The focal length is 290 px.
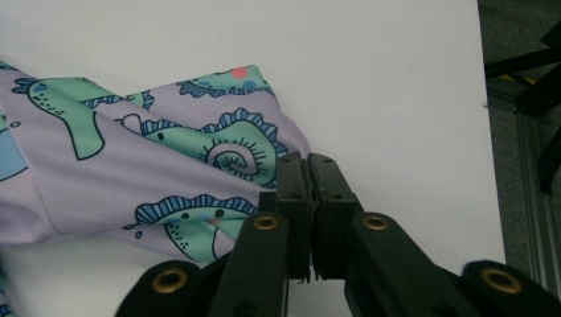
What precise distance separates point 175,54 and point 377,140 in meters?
0.13

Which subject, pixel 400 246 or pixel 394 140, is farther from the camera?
pixel 394 140

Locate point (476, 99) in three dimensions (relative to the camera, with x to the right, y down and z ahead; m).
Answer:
(0.132, -0.039, 0.191)

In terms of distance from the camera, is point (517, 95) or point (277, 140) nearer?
point (277, 140)

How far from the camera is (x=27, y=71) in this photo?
15.2 cm

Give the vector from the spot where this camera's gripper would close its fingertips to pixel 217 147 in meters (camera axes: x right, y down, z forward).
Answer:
(-0.036, -0.011, 0.012)

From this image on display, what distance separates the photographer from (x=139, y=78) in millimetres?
164

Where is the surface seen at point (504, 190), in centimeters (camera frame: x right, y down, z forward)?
(76.2, 11.0, 96.6)

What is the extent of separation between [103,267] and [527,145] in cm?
138.5

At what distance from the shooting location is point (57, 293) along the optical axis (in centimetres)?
11.0

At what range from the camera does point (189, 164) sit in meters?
0.11

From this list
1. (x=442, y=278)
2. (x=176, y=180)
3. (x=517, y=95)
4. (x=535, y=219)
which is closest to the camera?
(x=442, y=278)

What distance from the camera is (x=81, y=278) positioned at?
113 mm

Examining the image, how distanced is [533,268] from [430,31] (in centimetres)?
99.9

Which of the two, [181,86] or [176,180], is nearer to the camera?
[176,180]

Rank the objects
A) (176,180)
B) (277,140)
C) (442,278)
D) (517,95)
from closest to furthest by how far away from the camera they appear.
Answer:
1. (442,278)
2. (176,180)
3. (277,140)
4. (517,95)

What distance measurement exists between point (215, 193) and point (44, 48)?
0.468 feet

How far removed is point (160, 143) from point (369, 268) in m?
0.10

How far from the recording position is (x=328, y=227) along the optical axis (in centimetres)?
7.9

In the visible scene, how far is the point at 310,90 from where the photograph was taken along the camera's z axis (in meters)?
0.18

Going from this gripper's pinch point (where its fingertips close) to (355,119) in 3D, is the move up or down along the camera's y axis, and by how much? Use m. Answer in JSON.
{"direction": "up", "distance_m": 0.029}

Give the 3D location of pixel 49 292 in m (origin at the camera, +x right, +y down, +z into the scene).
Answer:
(-0.088, 0.052, 0.110)

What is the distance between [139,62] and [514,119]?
1.40 metres

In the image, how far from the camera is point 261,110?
14.2 centimetres

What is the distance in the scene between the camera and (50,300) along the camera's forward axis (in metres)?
0.11

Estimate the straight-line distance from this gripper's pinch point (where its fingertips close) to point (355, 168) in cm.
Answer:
5.2

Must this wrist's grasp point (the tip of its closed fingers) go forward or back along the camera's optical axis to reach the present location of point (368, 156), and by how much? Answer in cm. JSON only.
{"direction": "forward", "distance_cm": 4.6}
